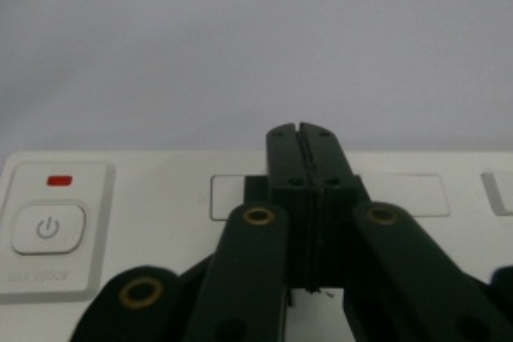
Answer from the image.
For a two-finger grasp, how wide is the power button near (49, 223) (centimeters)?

1.8 cm

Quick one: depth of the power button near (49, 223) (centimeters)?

10.1 cm

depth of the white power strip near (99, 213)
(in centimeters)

10.5 cm

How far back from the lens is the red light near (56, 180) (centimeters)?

10.8 cm

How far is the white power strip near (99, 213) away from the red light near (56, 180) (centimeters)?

1.7 cm

